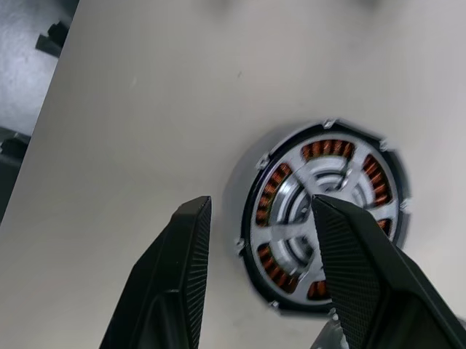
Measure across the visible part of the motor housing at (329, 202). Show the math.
True size ≈ 9.2 cm
Opposite edges: (248, 275), (390, 149)
Size in pixels = √((390 − 248)² + (275 − 149)²) = 190 px
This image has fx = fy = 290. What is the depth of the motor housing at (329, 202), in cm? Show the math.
Distance = focal length × true size / size in pixels = 290 × 9.2 / 190 = 14.0 cm
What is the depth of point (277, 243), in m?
0.134
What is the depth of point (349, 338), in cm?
7.3
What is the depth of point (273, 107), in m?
0.151
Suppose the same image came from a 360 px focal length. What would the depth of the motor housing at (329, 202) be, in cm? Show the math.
Distance = focal length × true size / size in pixels = 360 × 9.2 / 190 = 17.4 cm
